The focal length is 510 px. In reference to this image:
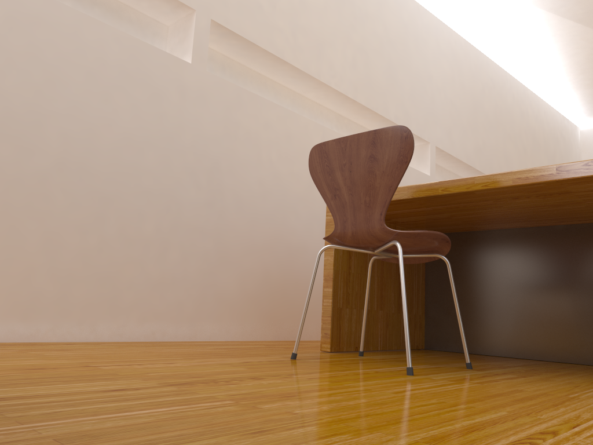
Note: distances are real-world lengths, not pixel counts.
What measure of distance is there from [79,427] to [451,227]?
199 cm

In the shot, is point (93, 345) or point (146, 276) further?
point (146, 276)

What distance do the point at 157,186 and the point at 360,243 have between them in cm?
96

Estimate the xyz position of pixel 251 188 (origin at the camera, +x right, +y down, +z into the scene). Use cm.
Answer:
(-22, -16, 250)

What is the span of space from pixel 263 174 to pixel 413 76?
71.2 inches

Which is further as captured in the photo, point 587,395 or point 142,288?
point 142,288

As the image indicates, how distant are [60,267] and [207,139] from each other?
858 millimetres

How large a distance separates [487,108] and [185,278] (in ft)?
12.3

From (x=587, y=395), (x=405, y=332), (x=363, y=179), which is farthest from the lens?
(x=363, y=179)

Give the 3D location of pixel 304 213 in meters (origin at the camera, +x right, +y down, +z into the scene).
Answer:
(0.05, -0.05, 2.78)

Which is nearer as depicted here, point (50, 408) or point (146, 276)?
point (50, 408)

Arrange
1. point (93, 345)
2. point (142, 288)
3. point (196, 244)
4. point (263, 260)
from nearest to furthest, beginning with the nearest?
point (93, 345), point (142, 288), point (196, 244), point (263, 260)

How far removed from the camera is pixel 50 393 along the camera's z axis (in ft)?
2.62

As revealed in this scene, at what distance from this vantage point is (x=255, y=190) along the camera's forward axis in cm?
251

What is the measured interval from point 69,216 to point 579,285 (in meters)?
1.98

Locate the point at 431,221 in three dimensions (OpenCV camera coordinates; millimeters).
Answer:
(583, -4, 2214)

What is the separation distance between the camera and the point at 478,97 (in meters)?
4.68

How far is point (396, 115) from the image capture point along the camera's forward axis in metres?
3.58

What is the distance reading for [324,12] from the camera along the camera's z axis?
305cm

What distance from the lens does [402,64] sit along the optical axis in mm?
3692

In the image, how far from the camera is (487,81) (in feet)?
16.0

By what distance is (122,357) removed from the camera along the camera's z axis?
4.57ft

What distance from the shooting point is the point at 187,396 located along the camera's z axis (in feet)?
2.74
